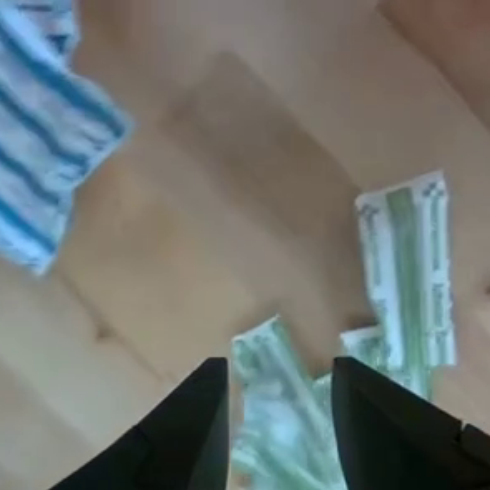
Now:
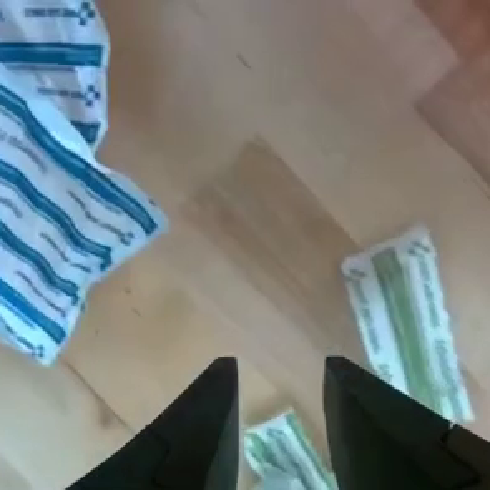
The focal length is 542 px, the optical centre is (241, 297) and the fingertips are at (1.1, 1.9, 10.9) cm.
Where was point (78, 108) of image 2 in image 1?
[50, 21]
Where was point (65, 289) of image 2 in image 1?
[51, 200]
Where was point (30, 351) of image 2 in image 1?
[27, 262]
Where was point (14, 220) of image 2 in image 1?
[1, 133]
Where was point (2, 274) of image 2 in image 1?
out of view
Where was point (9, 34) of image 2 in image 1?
out of view
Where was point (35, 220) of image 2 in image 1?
[19, 132]
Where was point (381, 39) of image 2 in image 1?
out of view
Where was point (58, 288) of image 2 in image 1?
[46, 198]
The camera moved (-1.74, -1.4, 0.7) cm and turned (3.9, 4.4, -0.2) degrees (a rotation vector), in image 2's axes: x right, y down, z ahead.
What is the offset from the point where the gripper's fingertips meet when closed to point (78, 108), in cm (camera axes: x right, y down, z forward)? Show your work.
In image 1: (50, 21)
Lens distortion: small
Without the rotation = (50, 21) rotated by (-3.9, -4.4, 0.2) degrees = (10, 58)
Disparity in x = 10 − 78 = -68 px
Pixels from centre = 10 − 241 = -231 px
Depth = (focal length × move right − pixels from centre × move ahead) / disparity = (542 × (-1.74) − (-231) × 0.7) / (-68) = (-943.08 − (-161.7)) / (-68) = -781.38 / (-68) = 11.5 cm
Right of the camera = (x − centre x) × depth / focal length = (78 − 241) × 11.5 / 542 = -3.5 cm
Down from the camera = (y − centre y) × depth / focal length = (108 − 297) × 11.5 / 542 = -4.0 cm
From the fingertips = (right, down, depth) − fingertips = (-3.5, -4.0, 11.5) − (1.1, 1.9, 10.9) = (-4.6, -5.9, 0.6) cm
Between the fingers? no
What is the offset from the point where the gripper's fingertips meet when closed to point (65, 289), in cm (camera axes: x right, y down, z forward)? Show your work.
In image 1: (51, 200)
Lens distortion: small
Without the rotation = (51, 200) rotated by (-3.9, -4.4, 0.2) degrees = (5, 235)
Disparity in x = 5 − 65 = -60 px
Pixels from centre = 5 − 241 = -236 px
Depth = (focal length × move right − pixels from centre × move ahead) / disparity = (542 × (-1.74) − (-236) × 0.7) / (-60) = (-943.08 − (-165.2)) / (-60) = -777.88 / (-60) = 13.0 cm
Right of the camera = (x − centre x) × depth / focal length = (65 − 241) × 13.0 / 542 = -4.2 cm
Down from the camera = (y − centre y) × depth / focal length = (289 − 297) × 13.0 / 542 = -0.2 cm
From the fingertips = (right, down, depth) − fingertips = (-4.2, -0.2, 13.0) − (1.1, 1.9, 10.9) = (-5.3, -2.1, 2.1) cm
Between the fingers? no
